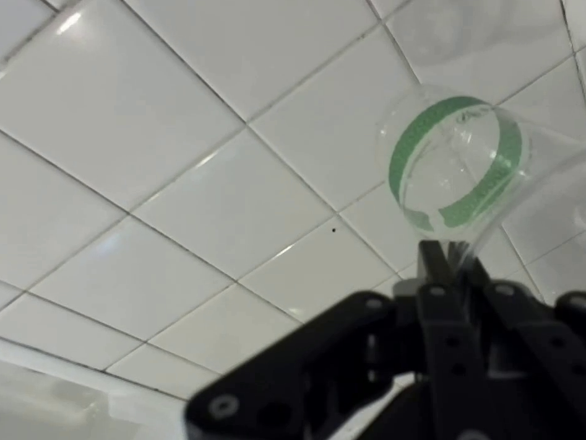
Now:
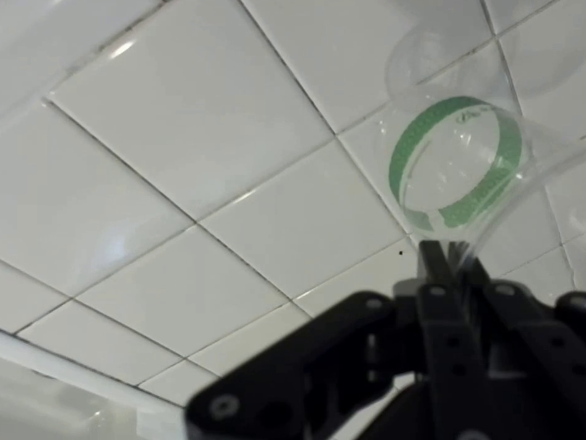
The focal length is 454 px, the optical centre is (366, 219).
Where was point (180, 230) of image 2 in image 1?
[116, 221]
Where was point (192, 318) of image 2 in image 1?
[144, 303]
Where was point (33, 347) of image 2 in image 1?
out of view
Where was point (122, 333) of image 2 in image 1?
[80, 321]
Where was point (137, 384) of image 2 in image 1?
[104, 369]
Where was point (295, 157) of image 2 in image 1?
[211, 146]
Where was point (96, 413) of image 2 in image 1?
[91, 404]
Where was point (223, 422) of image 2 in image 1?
on the gripper
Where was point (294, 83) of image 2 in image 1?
[195, 78]
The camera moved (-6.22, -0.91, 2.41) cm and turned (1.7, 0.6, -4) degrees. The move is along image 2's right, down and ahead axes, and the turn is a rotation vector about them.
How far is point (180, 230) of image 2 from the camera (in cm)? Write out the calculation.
Same point in image 1: (116, 221)
Lens distortion: small
With the camera's turn undone = (116, 221) rotated by (-1.7, -0.6, 4) degrees = (110, 217)
Shift in x = 110 - 180 = -70 px
Pixels from centre = 110 - 366 = -256 px
Depth = (focal length * move right - pixels from centre * move ahead) / shift = (454 * (-6.22) - (-256) * 2.41) / (-70) = (-2823.88 - (-616.96)) / (-70) = -2206.92 / (-70) = 31.5 cm
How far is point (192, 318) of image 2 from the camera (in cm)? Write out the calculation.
Same point in image 1: (144, 303)
Lens distortion: small
With the camera's turn undone = (144, 303) rotated by (-1.7, -0.6, 4) degrees = (131, 301)
Shift in x = 131 - 192 = -61 px
Pixels from centre = 131 - 366 = -235 px
Depth = (focal length * move right - pixels from centre * move ahead) / shift = (454 * (-6.22) - (-235) * 2.41) / (-61) = (-2823.88 - (-566.35)) / (-61) = -2257.53 / (-61) = 37.0 cm
